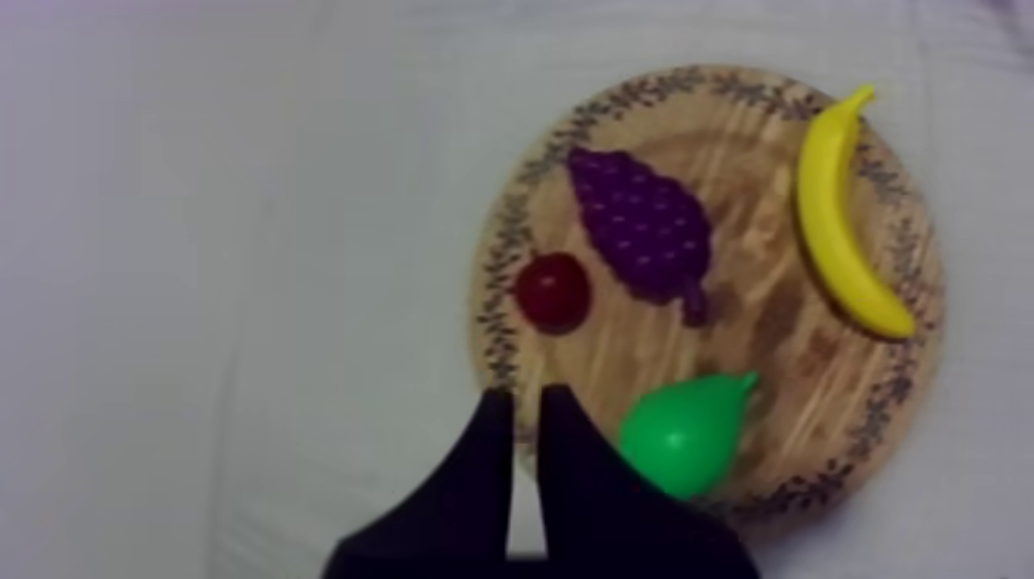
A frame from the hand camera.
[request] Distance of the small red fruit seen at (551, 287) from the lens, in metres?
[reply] 0.386 m
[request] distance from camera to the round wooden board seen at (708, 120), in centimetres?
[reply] 40.0 cm
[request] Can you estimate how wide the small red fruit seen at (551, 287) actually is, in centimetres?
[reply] 5.0 cm
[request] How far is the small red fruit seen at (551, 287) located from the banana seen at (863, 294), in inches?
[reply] 7.8 in
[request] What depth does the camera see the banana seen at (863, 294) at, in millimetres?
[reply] 308 mm
